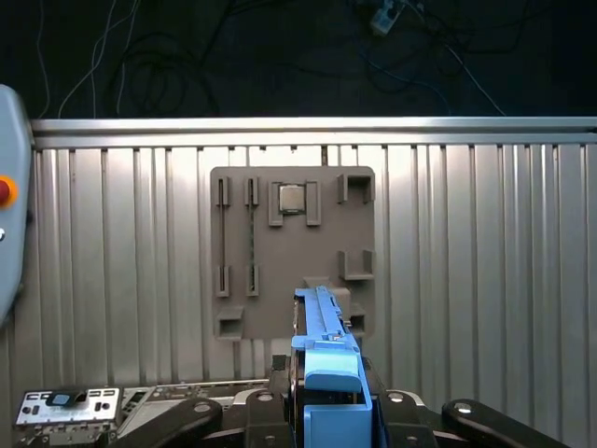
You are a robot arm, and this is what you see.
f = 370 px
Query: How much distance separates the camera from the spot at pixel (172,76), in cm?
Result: ~125.8 centimeters
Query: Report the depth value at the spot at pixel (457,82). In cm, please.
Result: ~131.7 centimeters
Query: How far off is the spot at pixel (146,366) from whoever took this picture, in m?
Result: ~0.467 meters
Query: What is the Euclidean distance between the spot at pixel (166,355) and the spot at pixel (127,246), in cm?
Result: ~14.6 centimeters
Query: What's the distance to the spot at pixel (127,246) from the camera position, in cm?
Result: ~46.5 centimeters
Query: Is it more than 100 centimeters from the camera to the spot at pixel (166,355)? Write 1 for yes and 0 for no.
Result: 0
